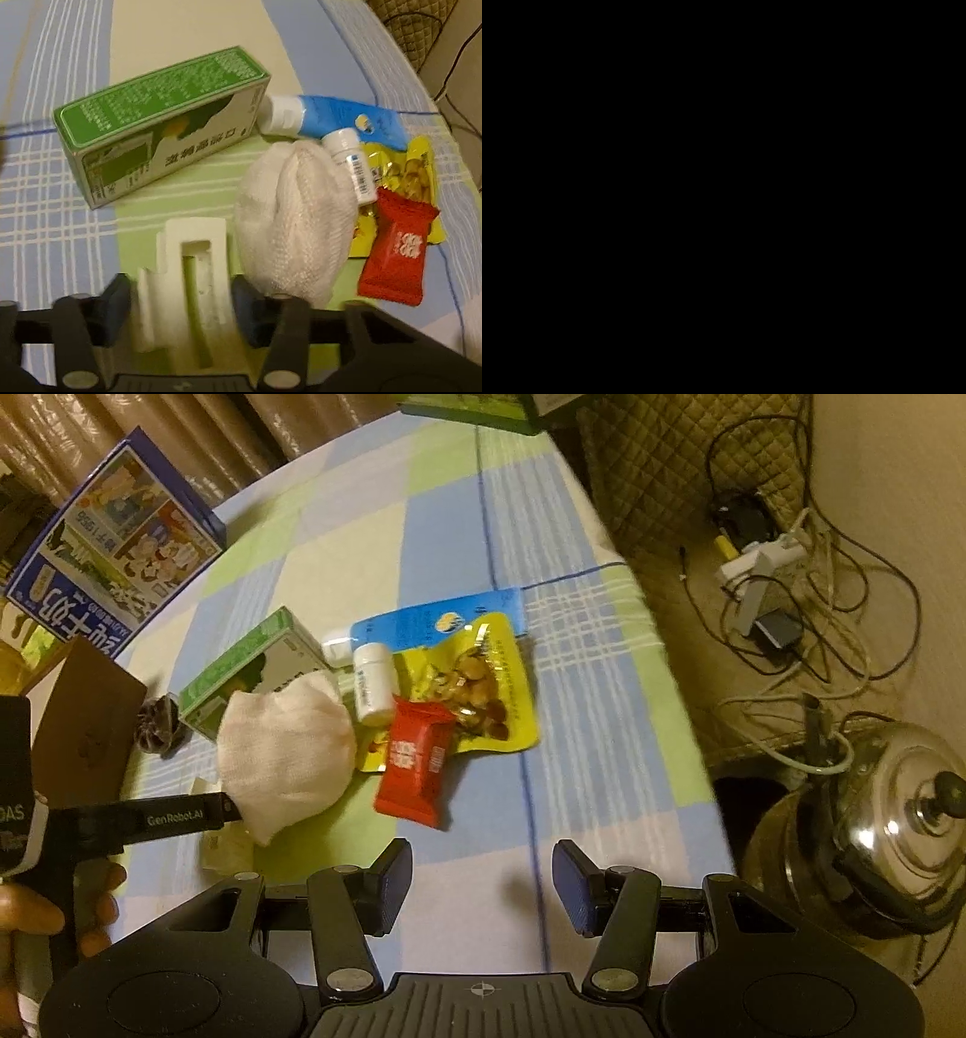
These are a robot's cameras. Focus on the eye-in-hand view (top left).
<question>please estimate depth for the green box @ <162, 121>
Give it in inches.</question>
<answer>5.8</answer>
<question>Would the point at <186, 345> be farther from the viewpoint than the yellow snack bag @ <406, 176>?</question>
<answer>nope</answer>
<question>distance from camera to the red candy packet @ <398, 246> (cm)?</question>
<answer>18.4</answer>
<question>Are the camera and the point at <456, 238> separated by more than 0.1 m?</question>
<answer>yep</answer>
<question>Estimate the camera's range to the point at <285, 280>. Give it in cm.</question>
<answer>12.1</answer>
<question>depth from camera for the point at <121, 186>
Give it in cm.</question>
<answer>16.9</answer>
